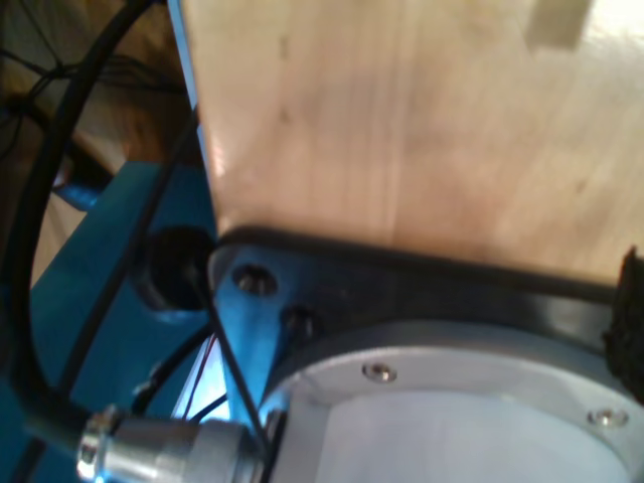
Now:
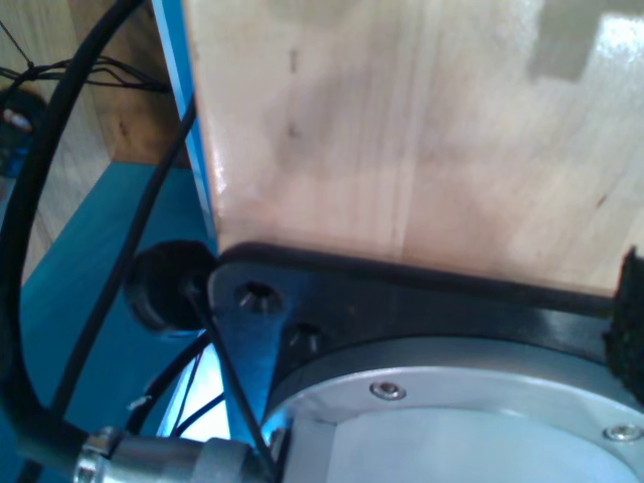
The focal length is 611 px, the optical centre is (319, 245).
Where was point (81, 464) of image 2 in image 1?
[84, 441]
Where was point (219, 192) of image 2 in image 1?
[218, 176]
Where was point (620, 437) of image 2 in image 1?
[604, 421]
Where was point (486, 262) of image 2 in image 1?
[472, 246]
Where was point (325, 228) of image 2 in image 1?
[318, 213]
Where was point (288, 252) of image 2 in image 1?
[283, 235]
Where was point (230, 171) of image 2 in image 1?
[228, 155]
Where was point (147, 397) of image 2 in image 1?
[152, 382]
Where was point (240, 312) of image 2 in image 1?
[239, 294]
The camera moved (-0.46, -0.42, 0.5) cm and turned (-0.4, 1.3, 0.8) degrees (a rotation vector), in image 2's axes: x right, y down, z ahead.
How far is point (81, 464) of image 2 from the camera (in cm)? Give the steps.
Match in image 1: (84, 441)
Lens distortion: small
Without the rotation = (84, 441) rotated by (0.4, -1.3, -0.8) degrees = (71, 441)
Parallax in y = 441 − 464 = -23 px
Pixels from centre = 441 − 245 = 196 px
Depth = (focal length × move down − pixels from centre × move ahead) / parallax = (611 × (-0.42) − 196 × 0.5) / (-23) = (-256.62 − 98) / (-23) = -354.62 / (-23) = 15.4 cm
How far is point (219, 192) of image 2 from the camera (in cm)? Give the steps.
Match in image 1: (218, 176)
Lens distortion: small
Without the rotation = (218, 176) rotated by (0.4, -1.3, -0.8) degrees = (203, 173)
Parallax in y = 173 − 192 = -19 px
Pixels from centre = 173 − 245 = -72 px
Depth = (focal length × move down − pixels from centre × move ahead) / parallax = (611 × (-0.42) − (-72) × 0.5) / (-19) = (-256.62 − (-36)) / (-19) = -220.62 / (-19) = 11.6 cm
